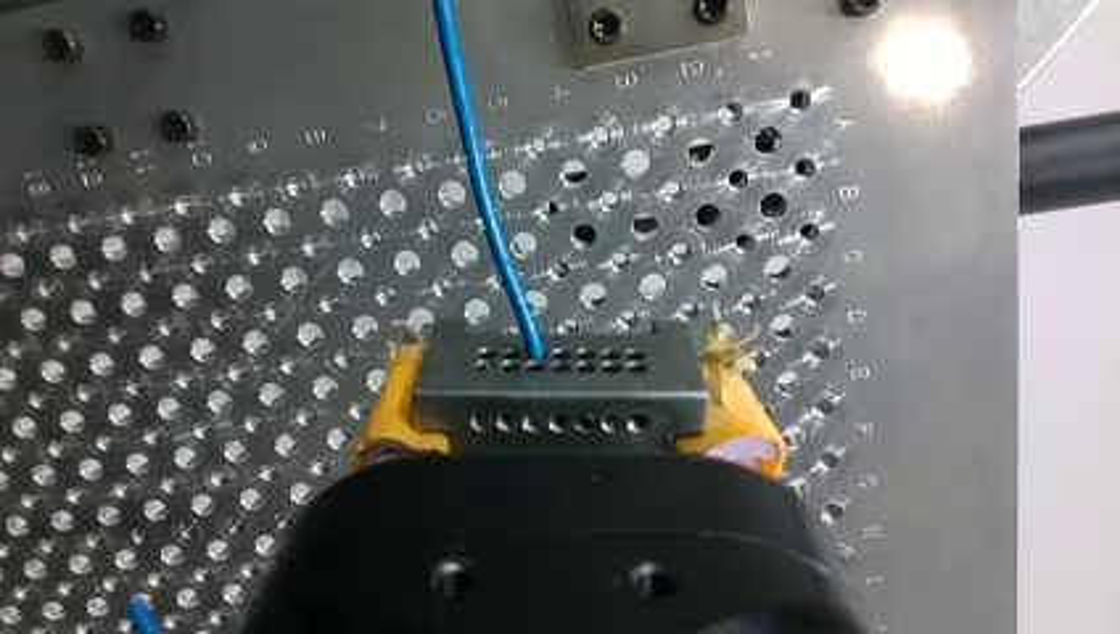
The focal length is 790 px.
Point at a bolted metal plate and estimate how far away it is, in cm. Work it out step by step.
Position in the image: (659, 27)
Edge pixels: (569, 34), (743, 34)
Span in pixels = 743 - 569 = 174 px
True span ≈ 5.6 cm
Depth = focal length × true span / span in pixels = 790 × 5.6 / 174 = 25.4 cm
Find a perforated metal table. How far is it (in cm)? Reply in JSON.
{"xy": [199, 328], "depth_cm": 28.6}
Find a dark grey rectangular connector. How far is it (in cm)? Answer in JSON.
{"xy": [556, 379], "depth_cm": 11.8}
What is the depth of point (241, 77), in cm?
26.0
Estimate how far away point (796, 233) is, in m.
0.273
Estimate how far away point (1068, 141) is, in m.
0.279
